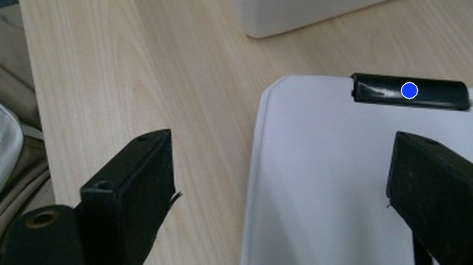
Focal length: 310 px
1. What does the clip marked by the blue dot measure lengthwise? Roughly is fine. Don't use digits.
Seven centimetres.
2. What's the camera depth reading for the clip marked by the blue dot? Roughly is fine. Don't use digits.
Eighteen centimetres.
